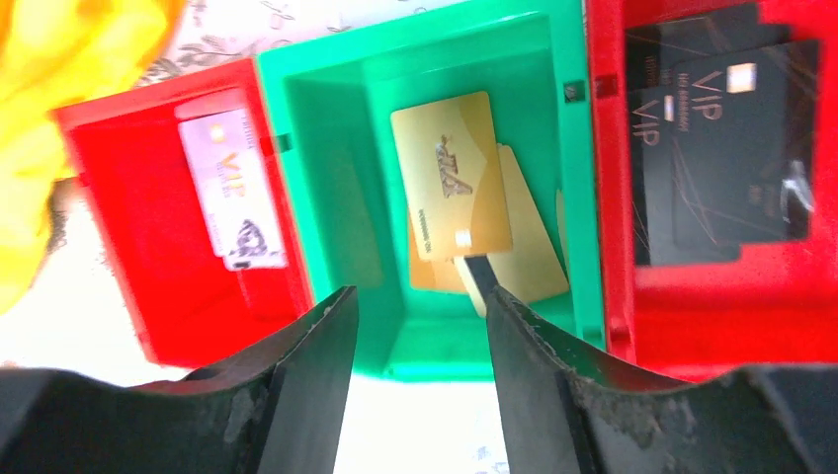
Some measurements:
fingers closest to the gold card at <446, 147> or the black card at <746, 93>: The gold card
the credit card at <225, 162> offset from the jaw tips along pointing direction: 0.119 meters
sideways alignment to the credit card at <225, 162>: 0.118 meters to the left
